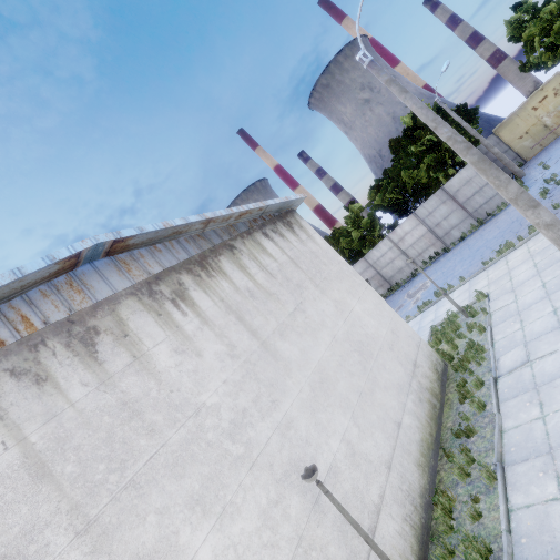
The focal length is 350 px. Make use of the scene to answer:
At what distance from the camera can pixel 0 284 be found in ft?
16.9

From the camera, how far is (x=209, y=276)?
8.67 m

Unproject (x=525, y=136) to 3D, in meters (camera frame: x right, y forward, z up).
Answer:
(20.51, 29.30, 12.10)

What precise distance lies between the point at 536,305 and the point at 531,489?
6642mm

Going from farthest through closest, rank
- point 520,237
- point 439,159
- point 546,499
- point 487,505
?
point 439,159, point 520,237, point 487,505, point 546,499

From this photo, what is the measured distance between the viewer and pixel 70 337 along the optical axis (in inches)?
233

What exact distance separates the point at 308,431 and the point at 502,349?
7213 mm

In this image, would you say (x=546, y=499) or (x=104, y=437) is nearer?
(x=104, y=437)

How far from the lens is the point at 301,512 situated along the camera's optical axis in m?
6.60

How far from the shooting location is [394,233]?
94.3ft

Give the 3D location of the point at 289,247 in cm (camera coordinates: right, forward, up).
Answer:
(32, 1165, 111)

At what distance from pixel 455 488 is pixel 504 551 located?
2100mm

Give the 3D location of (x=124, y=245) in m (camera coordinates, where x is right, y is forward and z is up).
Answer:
(-3.27, 7.34, 0.75)

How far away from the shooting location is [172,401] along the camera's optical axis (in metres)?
6.35

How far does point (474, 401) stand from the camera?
390 inches

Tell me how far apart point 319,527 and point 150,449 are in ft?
11.0

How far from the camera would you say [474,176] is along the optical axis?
2473 centimetres

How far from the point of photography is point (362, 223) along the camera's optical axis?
3207 centimetres

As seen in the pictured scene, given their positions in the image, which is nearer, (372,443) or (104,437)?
(104,437)

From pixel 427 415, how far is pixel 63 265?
1000 centimetres

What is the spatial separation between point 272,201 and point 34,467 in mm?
8992

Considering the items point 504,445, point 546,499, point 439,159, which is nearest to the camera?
point 546,499

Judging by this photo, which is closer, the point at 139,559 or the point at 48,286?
the point at 139,559
